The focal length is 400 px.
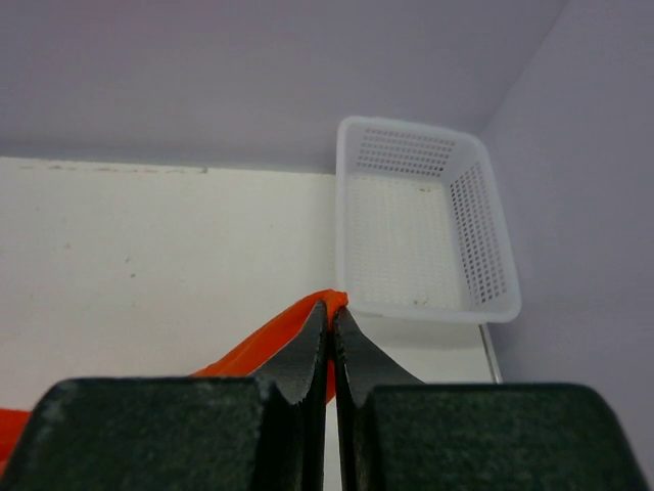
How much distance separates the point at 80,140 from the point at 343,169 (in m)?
0.43

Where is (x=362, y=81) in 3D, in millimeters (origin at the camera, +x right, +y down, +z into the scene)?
(41, -258, 606)

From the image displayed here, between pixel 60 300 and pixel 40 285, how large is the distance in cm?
3.7

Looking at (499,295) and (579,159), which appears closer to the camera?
(579,159)

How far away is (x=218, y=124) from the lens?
649mm

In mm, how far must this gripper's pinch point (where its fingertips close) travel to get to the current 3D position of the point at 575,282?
487

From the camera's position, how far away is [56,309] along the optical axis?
542 mm

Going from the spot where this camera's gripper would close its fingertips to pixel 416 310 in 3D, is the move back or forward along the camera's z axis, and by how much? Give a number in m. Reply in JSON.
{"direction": "forward", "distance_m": 0.375}

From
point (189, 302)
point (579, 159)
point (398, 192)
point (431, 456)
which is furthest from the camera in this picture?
point (398, 192)

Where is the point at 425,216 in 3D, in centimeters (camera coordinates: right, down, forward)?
(16.4, -6.4, 73.0)

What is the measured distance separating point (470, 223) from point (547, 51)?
27.6 centimetres

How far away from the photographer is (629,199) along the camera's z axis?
0.45 metres

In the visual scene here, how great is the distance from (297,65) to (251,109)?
10.6 cm

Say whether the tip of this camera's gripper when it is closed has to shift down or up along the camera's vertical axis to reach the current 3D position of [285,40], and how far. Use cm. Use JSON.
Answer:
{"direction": "up", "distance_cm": 30.3}

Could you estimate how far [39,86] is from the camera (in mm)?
558

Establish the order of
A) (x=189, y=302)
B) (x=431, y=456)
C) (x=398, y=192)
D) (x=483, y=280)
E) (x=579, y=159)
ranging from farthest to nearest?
(x=398, y=192) > (x=483, y=280) > (x=189, y=302) > (x=579, y=159) > (x=431, y=456)

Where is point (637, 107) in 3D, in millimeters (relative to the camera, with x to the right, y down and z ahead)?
(334, -159, 440)

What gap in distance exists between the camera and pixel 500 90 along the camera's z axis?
25.45 inches

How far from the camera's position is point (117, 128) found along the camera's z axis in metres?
0.64

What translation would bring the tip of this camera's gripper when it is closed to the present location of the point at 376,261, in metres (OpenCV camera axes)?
(0.070, -0.002, 0.516)

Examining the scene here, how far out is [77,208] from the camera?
61.9cm

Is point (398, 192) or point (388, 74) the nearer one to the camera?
point (388, 74)

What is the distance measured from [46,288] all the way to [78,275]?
42 mm

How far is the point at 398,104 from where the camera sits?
2.141 ft

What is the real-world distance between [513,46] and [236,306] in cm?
55.4

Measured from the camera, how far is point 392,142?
70.8cm

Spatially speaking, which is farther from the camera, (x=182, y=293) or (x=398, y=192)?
(x=398, y=192)
